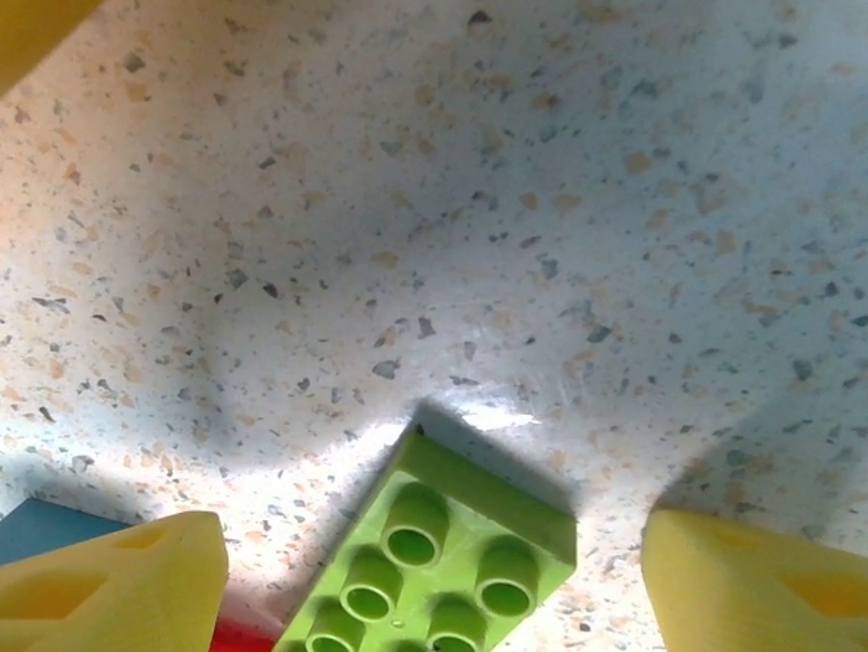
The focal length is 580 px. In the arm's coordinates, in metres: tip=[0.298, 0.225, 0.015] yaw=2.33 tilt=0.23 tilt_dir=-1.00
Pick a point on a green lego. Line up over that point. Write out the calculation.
Green lego: at (451, 554)
Where the gripper would land: (435, 539)
Error right in the picture ≈ 0.004 m
Error up in the picture ≈ 0.001 m
Picture right, in the arm's axes = (cos(yaw), sin(yaw)) = (cos(2.33), sin(2.33)) = (-0.688, 0.725)
Picture up, in the arm's axes = (-sin(yaw), cos(yaw)) = (-0.725, -0.688)
Move = error right × picture right + error up × picture up = 0.004 × (-0.688, 0.725) + 0.001 × (-0.725, -0.688) = (-0.003, 0.002) m
Goal = tip + move = (0.298, 0.225) + (-0.003, 0.002) = (0.295, 0.227) m
Distance to move = √((-0.003)² + 0.002²) = 0.004 m
Lined up before the move (within 0.02 m)? 0.004 < 0.02, so yes
